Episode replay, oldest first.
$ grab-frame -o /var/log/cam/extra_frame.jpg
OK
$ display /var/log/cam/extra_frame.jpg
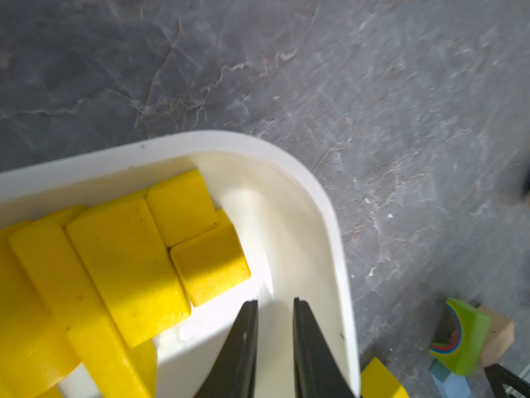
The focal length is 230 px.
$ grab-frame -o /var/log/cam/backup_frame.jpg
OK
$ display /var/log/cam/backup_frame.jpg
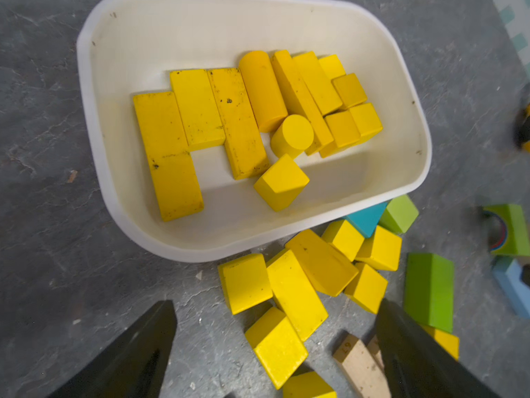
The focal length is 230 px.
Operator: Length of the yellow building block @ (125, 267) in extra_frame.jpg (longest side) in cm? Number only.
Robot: 6
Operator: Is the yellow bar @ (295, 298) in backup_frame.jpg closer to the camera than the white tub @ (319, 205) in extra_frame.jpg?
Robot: No
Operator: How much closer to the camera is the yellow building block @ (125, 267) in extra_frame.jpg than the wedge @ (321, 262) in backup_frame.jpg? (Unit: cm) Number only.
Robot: 9
